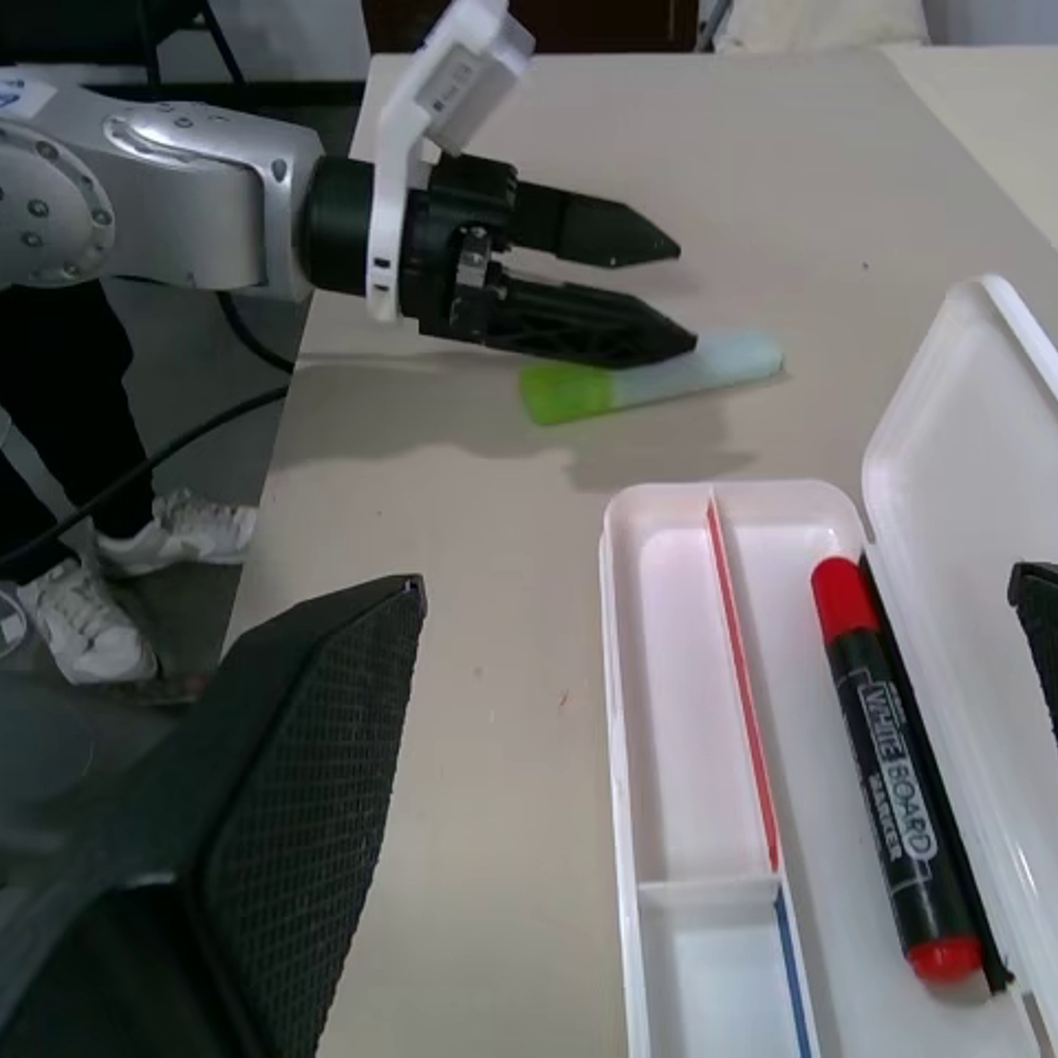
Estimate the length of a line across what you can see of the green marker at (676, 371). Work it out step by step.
True span ≈ 11.4 cm
Endpoints: (523, 399), (782, 353)
Span in the image = √((782 − 523)² + (399 − 353)²) = 263 px
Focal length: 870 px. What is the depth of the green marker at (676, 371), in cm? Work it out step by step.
Depth = focal length × true span / span in the image = 870 × 11.4 / 263 = 37.7 cm
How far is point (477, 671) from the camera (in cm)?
27.4
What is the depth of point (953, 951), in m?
0.204
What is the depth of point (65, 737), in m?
0.381
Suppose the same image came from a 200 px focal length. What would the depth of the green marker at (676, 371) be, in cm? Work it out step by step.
Depth = focal length × true span / span in the image = 200 × 11.4 / 263 = 8.7 cm
